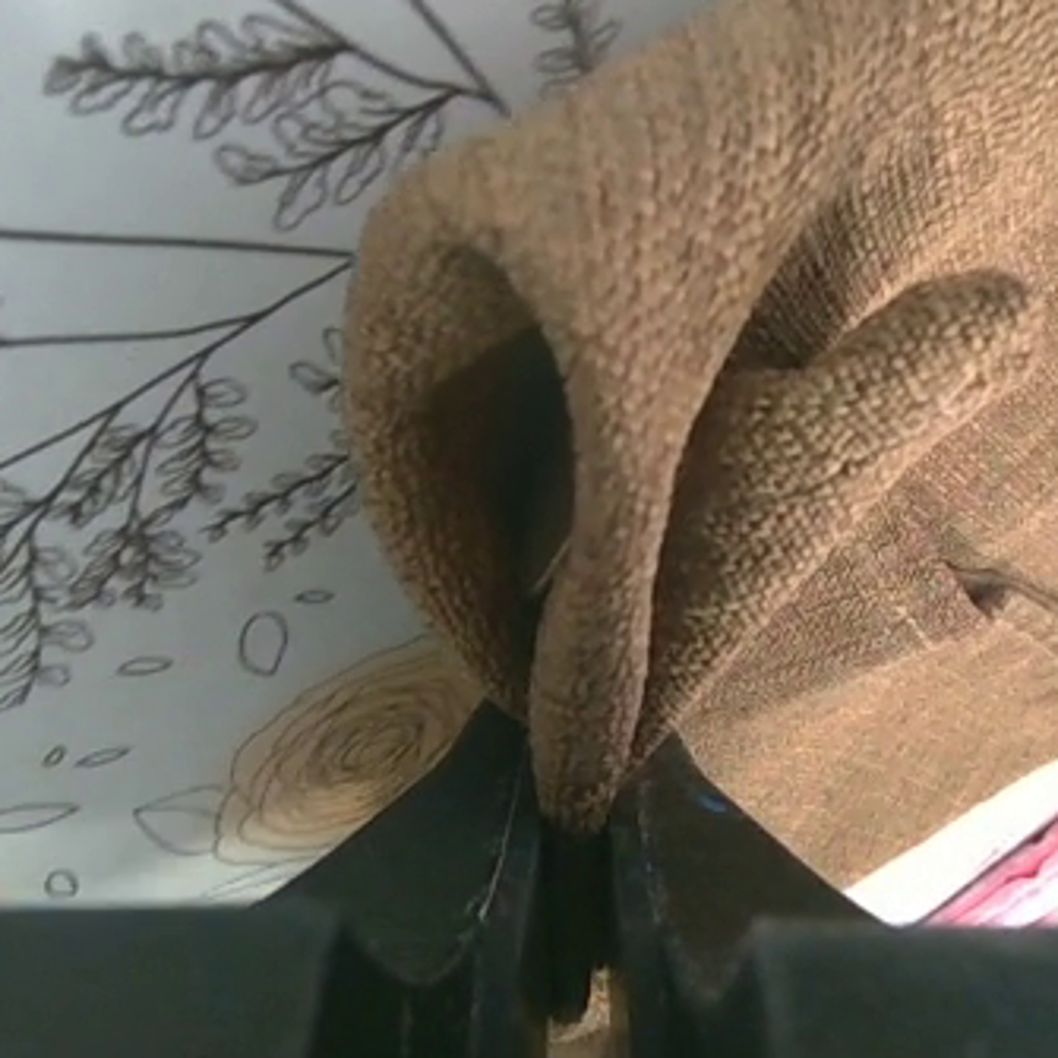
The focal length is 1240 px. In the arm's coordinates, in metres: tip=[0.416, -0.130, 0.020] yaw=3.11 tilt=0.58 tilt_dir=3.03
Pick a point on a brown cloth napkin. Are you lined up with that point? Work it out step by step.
Brown cloth napkin: pixel (939, 311)
Spot straight below the gripper: (563, 673)
Gap right in the image ≈ 0.027 m
Gap up in the image ≈ 0.059 m
Image right, in the arm's axes = (cos(yaw), sin(yaw)) = (cos(3.11), sin(3.11)) = (-1.000, 0.032)
Image up, in the arm's axes = (-sin(yaw), cos(yaw)) = (-0.032, -1.000)
Move = gap right × image right + gap up × image up = 0.027 × (-1.000, 0.032) + 0.059 × (-0.032, -1.000) = (-0.029, -0.058) m
Goal = tip + move = (0.416, -0.130) + (-0.029, -0.058) = (0.387, -0.188) m
Distance to move = √((-0.029)² + (-0.058)²) = 0.065 m
Lined up (within 0.02 m)? 0.065 ≥ 0.02, so no
